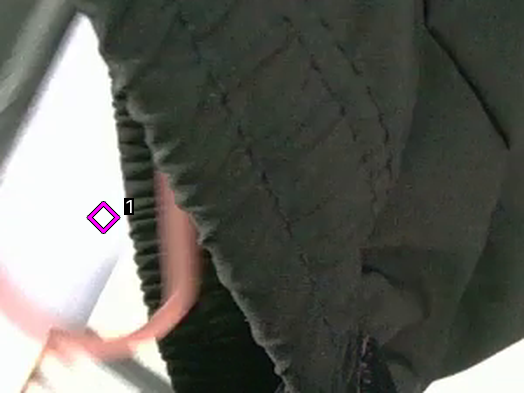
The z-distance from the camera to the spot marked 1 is 28.6 in.
